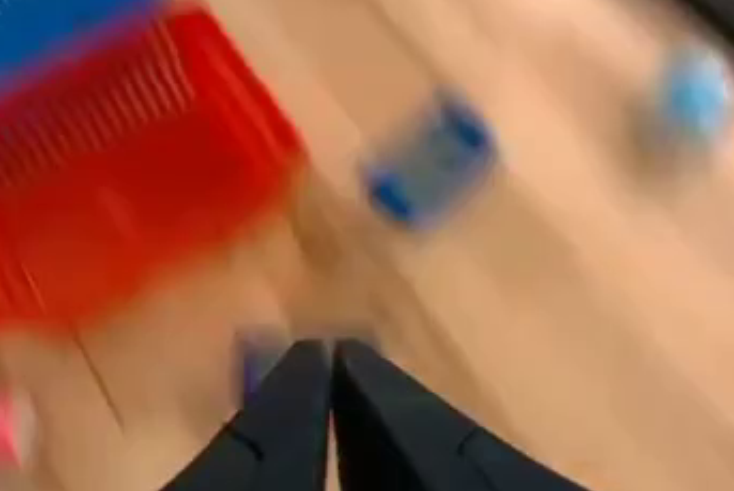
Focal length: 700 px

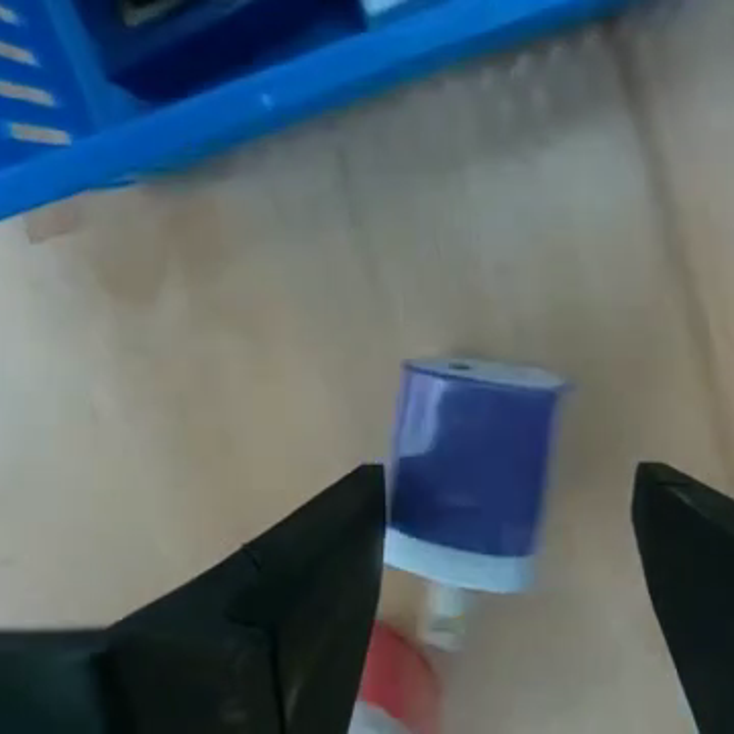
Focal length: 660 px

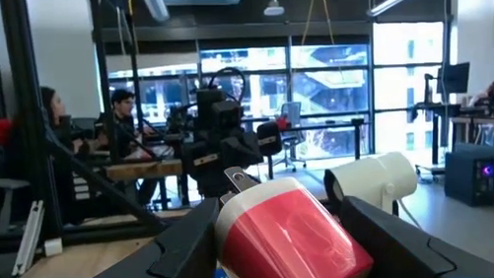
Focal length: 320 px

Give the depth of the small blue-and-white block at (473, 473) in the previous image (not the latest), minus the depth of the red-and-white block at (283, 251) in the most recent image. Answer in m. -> 0.030m
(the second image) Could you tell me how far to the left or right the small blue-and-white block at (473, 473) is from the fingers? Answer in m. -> 0.007m to the left
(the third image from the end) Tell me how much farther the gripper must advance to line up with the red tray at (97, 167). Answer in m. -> 0.252m
